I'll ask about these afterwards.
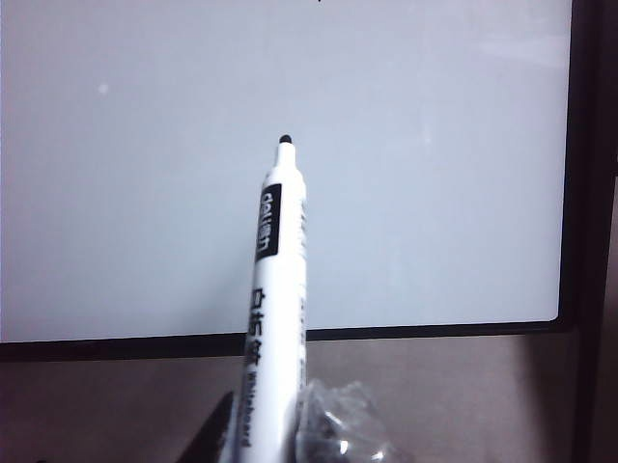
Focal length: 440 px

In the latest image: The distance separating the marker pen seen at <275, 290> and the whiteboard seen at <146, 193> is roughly 41.7 centimetres.
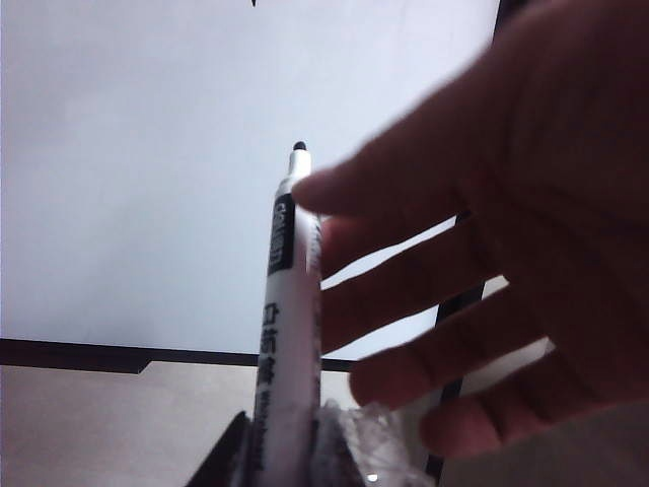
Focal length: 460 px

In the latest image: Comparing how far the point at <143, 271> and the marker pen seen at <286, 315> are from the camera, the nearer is the marker pen seen at <286, 315>.
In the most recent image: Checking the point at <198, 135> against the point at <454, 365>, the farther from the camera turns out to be the point at <198, 135>.
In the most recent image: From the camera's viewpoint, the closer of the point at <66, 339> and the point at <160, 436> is the point at <66, 339>.
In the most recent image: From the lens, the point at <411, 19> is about 38.5 centimetres away.
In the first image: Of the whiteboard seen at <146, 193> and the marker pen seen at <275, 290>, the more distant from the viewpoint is the whiteboard.
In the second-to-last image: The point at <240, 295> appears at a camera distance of 52.5 centimetres.
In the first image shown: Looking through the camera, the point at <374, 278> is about 48.9 centimetres away.
